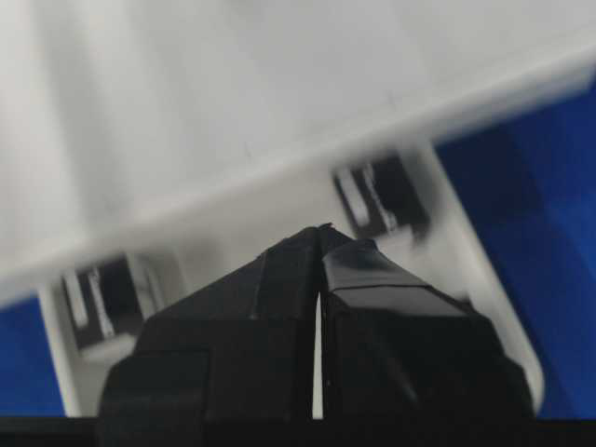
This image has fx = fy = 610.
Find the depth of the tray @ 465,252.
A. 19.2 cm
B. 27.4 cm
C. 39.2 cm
C
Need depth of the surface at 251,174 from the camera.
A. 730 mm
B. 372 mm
B
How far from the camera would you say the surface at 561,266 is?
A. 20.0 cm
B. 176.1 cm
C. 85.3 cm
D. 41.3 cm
D
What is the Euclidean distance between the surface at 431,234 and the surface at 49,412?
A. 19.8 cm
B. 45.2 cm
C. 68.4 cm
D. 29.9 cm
D
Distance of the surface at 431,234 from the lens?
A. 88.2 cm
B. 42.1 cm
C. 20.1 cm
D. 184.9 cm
B
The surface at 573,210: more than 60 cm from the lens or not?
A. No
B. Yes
A
